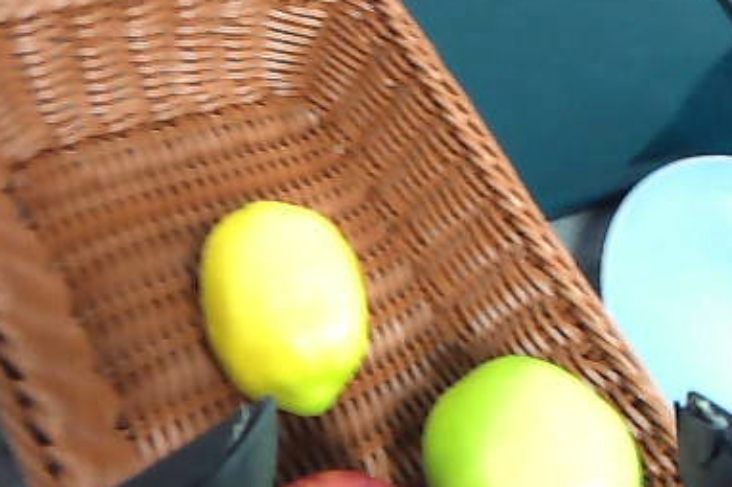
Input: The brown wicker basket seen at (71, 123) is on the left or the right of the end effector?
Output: left
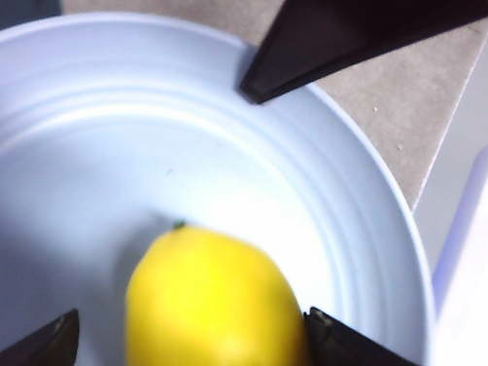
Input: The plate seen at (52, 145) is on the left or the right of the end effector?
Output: left
